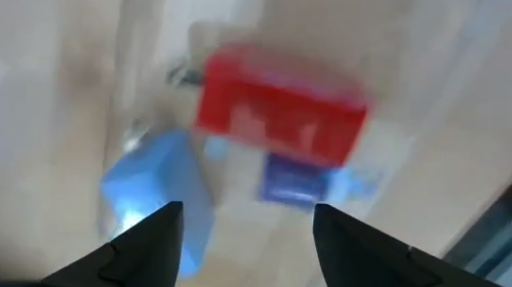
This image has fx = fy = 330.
| hand lateral shift for the blue block @ column 153, row 177 (meters; use signs: + is left) | +0.035 |
